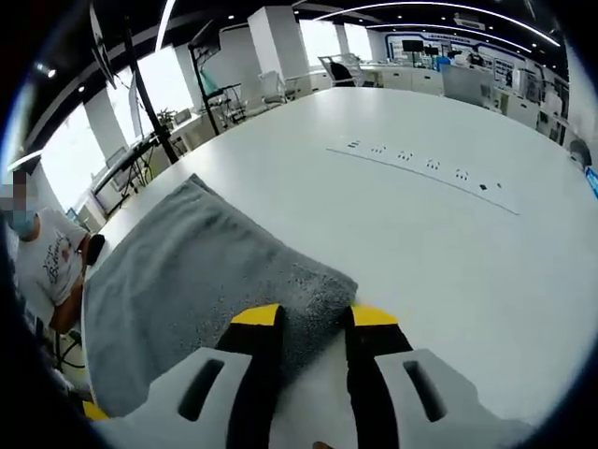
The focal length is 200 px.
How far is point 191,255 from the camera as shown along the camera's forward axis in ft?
0.59

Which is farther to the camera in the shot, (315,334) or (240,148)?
(240,148)

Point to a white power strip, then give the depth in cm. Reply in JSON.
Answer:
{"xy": [420, 164], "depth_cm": 22.4}

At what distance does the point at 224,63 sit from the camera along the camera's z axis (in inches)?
119.64

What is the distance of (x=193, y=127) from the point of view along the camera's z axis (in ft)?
5.26

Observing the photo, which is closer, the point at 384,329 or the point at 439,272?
the point at 384,329

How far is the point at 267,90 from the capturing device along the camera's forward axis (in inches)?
105.10

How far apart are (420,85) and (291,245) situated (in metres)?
2.49

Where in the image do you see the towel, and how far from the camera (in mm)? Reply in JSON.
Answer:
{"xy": [187, 271], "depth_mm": 165}

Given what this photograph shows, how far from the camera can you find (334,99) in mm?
588

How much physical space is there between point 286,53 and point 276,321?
4.55 metres

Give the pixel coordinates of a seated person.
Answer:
[37,262]

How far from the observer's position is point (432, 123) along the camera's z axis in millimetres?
324

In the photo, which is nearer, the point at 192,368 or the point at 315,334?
the point at 192,368

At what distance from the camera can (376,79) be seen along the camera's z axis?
2.07m

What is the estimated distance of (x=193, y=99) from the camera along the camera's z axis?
3.21m

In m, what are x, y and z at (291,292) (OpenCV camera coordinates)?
(-0.012, 0.050, 0.126)

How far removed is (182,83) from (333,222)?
4.82 m

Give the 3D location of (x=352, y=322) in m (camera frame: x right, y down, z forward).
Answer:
(0.023, 0.055, 0.092)

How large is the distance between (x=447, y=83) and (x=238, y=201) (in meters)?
2.14
